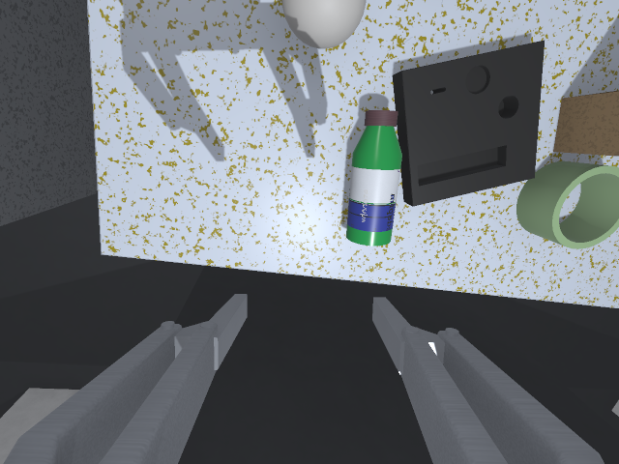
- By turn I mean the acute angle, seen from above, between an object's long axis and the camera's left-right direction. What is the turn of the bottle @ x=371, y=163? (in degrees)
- 88 degrees
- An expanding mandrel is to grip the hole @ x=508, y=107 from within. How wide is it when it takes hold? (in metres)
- 0.021 meters
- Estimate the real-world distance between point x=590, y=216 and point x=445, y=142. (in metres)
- 0.214 meters
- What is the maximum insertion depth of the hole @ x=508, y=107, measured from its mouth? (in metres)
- 0.019 meters
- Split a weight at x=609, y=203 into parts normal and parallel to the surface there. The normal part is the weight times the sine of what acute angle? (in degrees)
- 0 degrees
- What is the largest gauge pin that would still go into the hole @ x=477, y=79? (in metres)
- 0.025 meters
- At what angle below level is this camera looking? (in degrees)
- 70 degrees
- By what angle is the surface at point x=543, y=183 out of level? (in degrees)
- 90 degrees
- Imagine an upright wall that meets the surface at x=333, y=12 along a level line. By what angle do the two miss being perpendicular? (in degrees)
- 35 degrees
